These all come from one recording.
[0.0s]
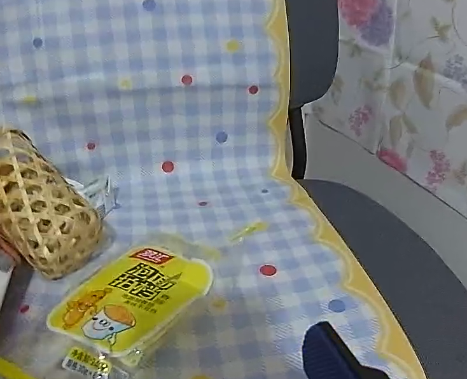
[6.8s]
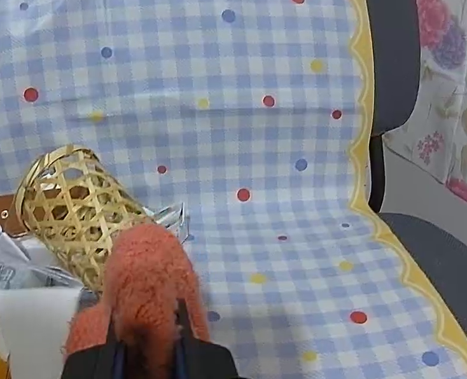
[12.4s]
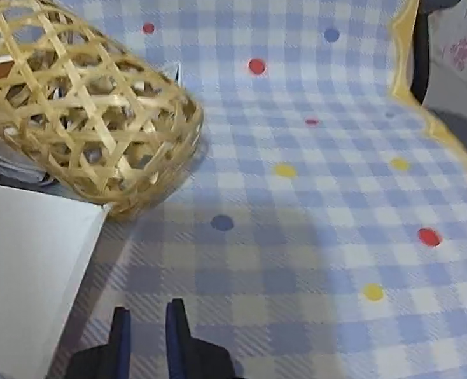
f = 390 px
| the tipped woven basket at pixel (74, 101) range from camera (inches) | 6.0 |
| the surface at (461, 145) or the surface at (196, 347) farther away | surface at (461, 145) |
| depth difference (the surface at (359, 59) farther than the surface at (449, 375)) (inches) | 8.1 |
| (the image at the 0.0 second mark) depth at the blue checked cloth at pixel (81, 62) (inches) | 15.7 |
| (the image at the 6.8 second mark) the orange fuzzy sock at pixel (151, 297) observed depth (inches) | 4.2 |
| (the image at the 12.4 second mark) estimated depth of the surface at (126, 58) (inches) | 6.8 |
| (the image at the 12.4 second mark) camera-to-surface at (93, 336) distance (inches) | 5.5 |
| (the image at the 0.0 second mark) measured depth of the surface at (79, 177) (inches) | 18.0 |
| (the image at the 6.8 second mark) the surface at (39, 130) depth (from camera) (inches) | 14.6 |
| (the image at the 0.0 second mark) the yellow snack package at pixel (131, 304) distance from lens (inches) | 9.9 |
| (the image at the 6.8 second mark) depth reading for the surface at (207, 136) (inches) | 16.6 |
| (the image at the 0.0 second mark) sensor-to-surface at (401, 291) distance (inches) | 12.6 |
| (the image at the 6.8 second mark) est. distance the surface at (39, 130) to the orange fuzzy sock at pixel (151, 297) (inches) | 13.0 |
